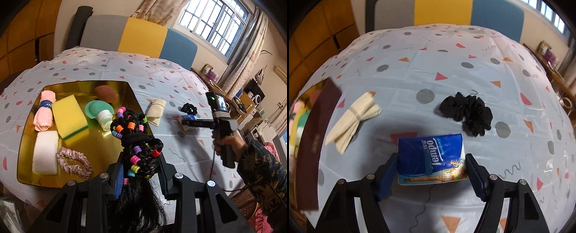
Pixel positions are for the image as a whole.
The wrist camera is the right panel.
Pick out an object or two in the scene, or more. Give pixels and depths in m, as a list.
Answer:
- bench (450, 59): 0.236 m

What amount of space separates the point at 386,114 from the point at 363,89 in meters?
0.093

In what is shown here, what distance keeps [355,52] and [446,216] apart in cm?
58.0

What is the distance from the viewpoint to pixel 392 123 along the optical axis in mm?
153

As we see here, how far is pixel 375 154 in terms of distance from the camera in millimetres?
131

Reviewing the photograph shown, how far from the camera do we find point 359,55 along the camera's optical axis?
0.279m

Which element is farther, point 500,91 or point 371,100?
point 500,91

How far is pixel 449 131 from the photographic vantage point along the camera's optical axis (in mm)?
149

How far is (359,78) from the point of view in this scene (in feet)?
0.672

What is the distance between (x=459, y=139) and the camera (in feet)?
0.368

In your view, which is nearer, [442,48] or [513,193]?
[513,193]

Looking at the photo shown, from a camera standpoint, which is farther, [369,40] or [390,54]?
[369,40]

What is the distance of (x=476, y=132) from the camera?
13.0 centimetres

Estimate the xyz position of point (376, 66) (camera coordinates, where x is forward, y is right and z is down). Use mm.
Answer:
(225, -139, -148)

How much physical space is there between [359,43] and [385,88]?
0.474m

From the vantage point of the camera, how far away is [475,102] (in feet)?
0.427

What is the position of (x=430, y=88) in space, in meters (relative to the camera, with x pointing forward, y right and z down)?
(0.184, -0.003, -0.062)

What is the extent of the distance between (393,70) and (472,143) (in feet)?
0.706
